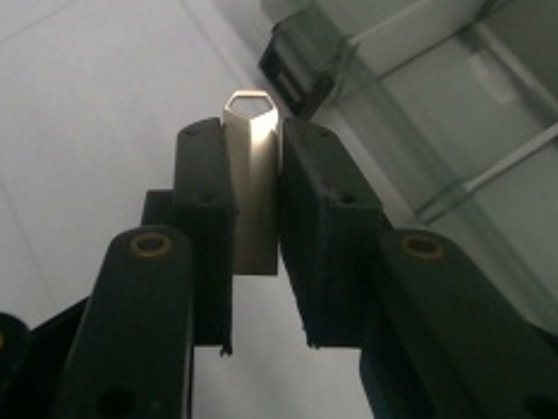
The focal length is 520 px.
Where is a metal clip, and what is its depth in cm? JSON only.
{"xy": [250, 175], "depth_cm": 9.1}
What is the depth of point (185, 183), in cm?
7.9
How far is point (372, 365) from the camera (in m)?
0.069
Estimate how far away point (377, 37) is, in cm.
14.8
